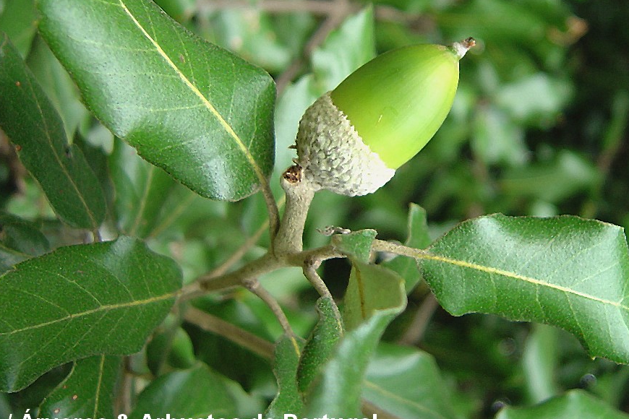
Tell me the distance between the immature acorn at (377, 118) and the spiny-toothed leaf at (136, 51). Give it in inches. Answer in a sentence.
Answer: The direct distance between the immature acorn at (377, 118) and the spiny-toothed leaf at (136, 51) works out to 1.1in.
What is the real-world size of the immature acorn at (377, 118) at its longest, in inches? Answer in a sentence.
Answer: At its longest, the immature acorn at (377, 118) measures roughly 1.0in.
